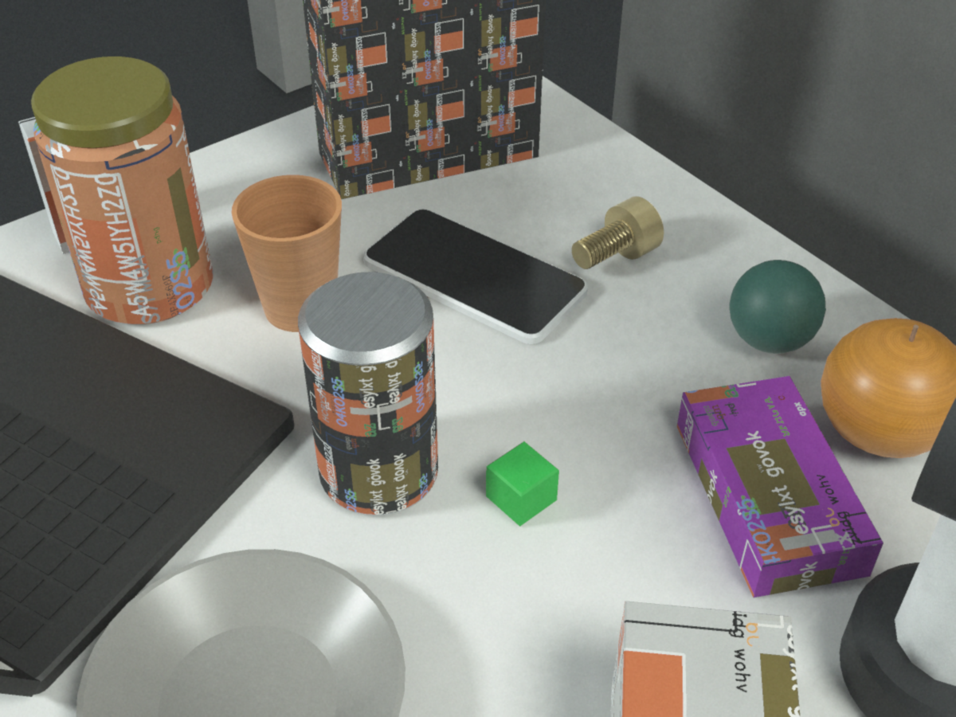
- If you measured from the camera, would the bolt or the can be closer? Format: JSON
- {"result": "can"}
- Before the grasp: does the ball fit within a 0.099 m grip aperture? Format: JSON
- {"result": true}
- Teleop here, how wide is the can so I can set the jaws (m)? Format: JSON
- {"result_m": 0.064}
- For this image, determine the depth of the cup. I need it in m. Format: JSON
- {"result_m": 0.694}
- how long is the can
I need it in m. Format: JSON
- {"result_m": 0.132}
